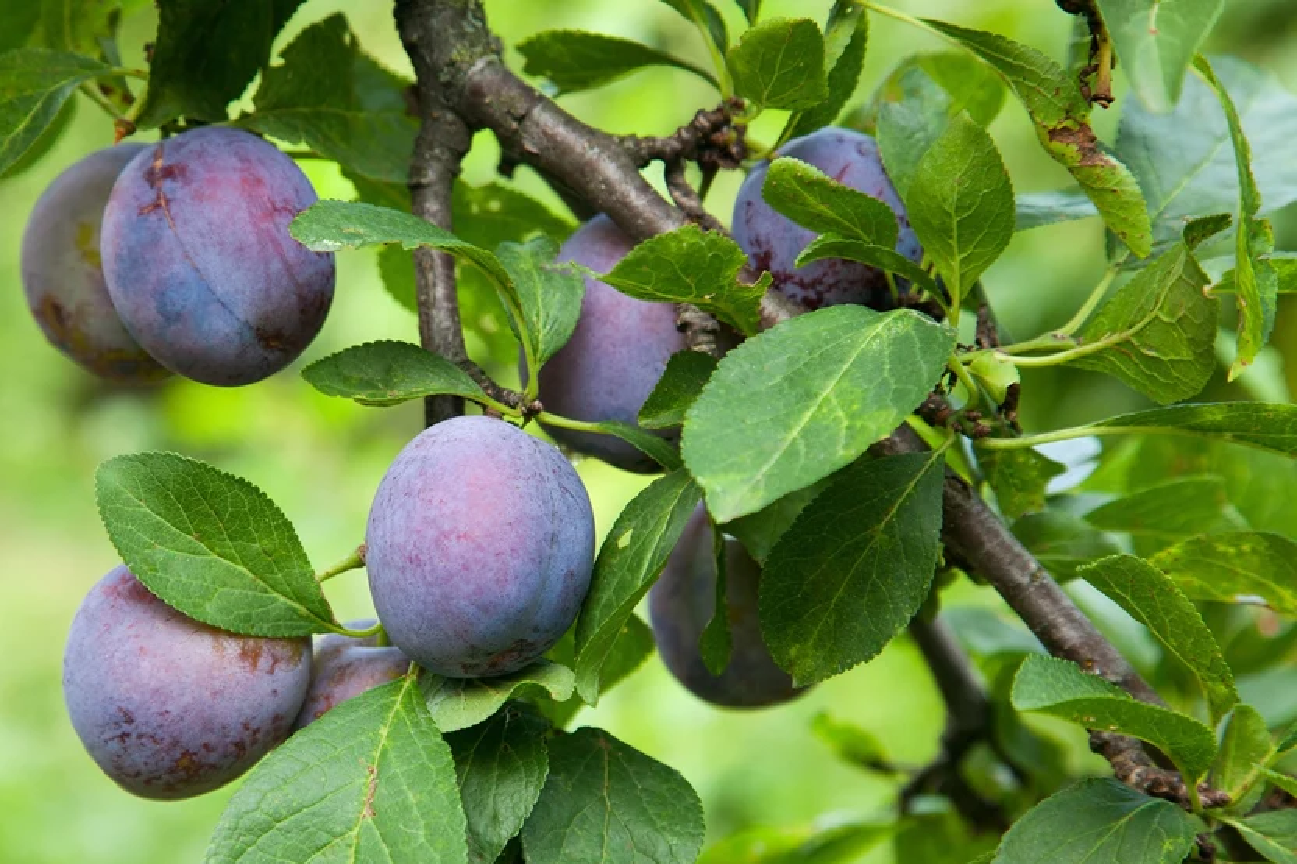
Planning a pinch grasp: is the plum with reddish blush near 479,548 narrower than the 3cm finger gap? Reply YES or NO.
NO
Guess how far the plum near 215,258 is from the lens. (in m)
0.39m
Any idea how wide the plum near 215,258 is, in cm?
4cm
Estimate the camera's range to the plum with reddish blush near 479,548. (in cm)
35cm
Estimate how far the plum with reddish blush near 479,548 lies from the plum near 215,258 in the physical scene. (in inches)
3in
